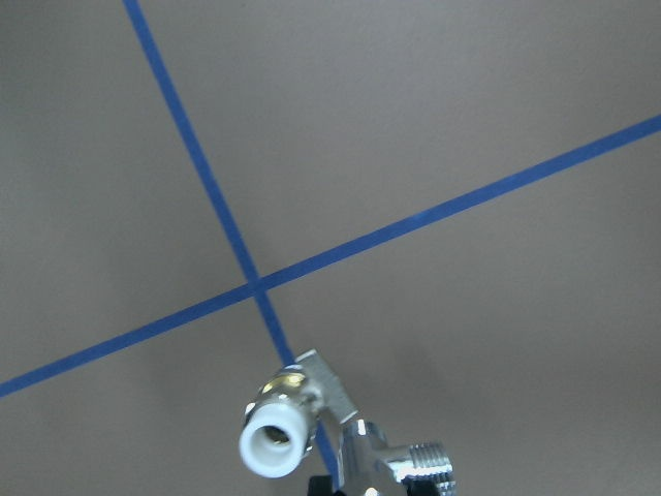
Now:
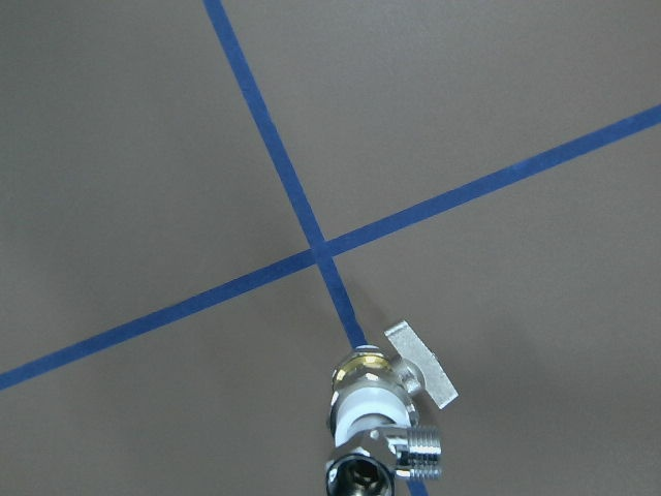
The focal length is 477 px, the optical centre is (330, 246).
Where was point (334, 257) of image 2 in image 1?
[267, 291]
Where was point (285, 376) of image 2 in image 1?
[227, 391]
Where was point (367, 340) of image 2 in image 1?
[295, 361]
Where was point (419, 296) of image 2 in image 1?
[338, 324]
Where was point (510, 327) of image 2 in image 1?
[414, 350]
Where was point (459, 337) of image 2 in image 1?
[371, 359]
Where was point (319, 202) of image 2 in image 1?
[255, 244]
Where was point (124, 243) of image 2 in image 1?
[94, 278]
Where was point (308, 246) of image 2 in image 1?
[245, 281]
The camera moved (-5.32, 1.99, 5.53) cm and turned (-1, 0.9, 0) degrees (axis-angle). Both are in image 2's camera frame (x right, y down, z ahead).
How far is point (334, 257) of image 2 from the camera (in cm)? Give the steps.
In image 1: (267, 291)
Lens distortion: small
Without the rotation = (267, 291) rotated by (1, -0.9, 0) degrees = (259, 283)
Disparity in x = 259 - 334 = -75 px
Pixels from centre = 259 - 330 = -71 px
Depth = (focal length * move right - pixels from centre * move ahead) / disparity = (477 * (-5.32) - (-71) * 5.53) / (-75) = (-2537.64 - (-392.63)) / (-75) = -2145.01 / (-75) = 28.6 cm
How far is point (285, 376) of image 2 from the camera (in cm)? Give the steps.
In image 1: (227, 391)
Lens distortion: small
Without the rotation = (227, 391) rotated by (1, -0.9, 0) degrees = (220, 382)
Disparity in x = 220 - 285 = -65 px
Pixels from centre = 220 - 330 = -110 px
Depth = (focal length * move right - pixels from centre * move ahead) / disparity = (477 * (-5.32) - (-110) * 5.53) / (-65) = (-2537.64 - (-608.3)) / (-65) = -1929.34 / (-65) = 29.7 cm
